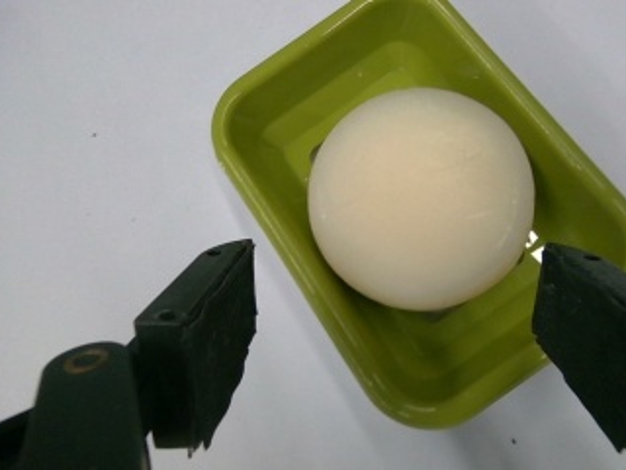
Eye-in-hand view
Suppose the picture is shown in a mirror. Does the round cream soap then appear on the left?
yes
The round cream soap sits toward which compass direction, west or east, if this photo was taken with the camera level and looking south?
west
